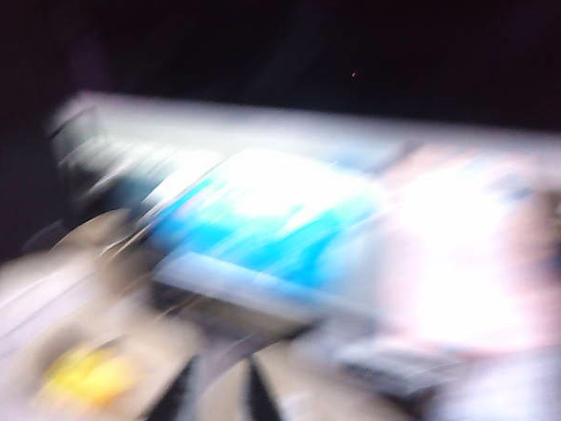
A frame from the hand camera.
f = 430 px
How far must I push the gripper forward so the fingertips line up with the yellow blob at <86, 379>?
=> 22.8 cm
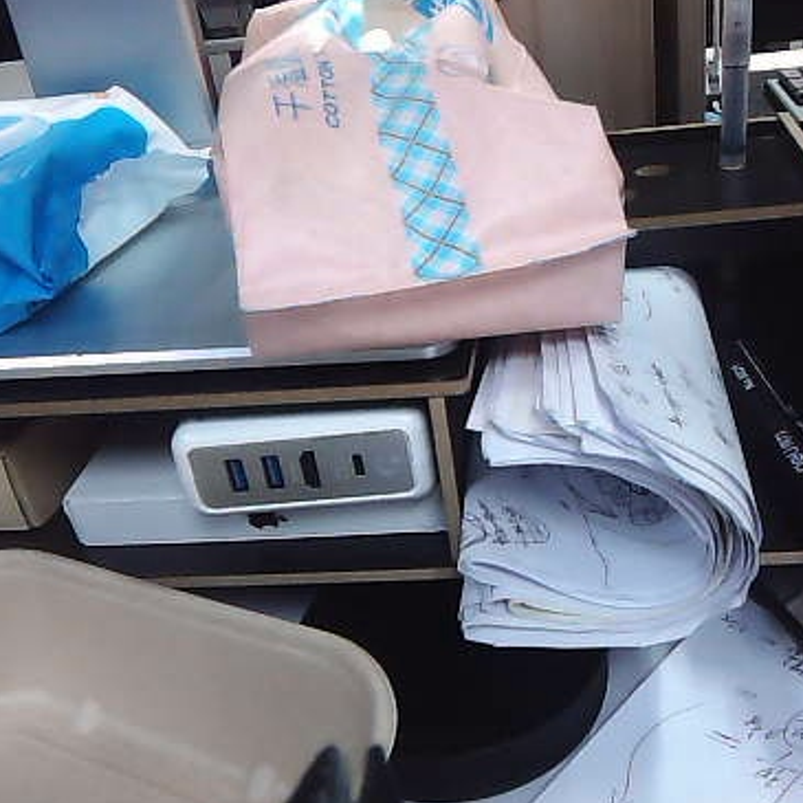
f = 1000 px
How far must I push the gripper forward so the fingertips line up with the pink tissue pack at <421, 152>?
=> 19.9 cm
